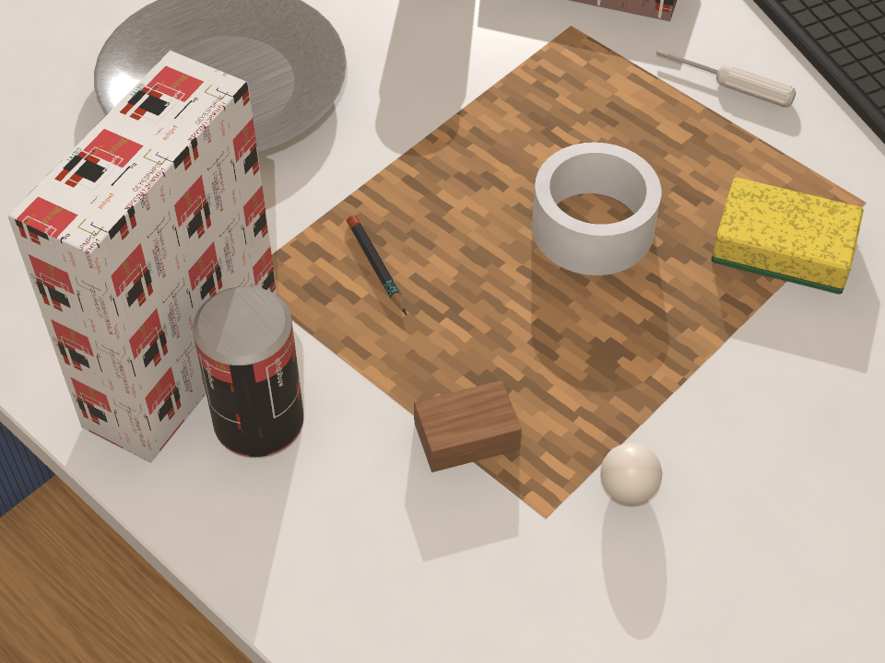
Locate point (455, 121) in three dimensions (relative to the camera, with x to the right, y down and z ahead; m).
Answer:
(0.011, -0.181, 1.262)

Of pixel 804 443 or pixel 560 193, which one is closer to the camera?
pixel 804 443

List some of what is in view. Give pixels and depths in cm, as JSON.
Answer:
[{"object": "ball", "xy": [631, 473], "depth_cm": 100.4}, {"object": "screwdriver", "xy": [746, 82], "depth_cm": 127.0}]

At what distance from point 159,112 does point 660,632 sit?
1.549 ft

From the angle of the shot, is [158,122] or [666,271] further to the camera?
[666,271]

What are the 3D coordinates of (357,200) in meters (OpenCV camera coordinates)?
(-0.070, -0.108, 1.206)

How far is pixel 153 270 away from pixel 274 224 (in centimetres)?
25.7

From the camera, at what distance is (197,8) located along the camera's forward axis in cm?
132.4

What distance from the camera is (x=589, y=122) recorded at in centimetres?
126.2

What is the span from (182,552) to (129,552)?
3.471 ft

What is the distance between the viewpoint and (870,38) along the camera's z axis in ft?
4.282

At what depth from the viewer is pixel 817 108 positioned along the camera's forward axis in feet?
4.178

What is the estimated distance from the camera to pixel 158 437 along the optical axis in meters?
1.047

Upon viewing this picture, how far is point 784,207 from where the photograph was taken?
1160mm

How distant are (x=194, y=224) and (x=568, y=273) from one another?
32.8cm

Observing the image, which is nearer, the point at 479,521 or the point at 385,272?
the point at 479,521

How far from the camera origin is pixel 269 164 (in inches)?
48.45

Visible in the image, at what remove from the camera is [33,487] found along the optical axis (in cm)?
207.7
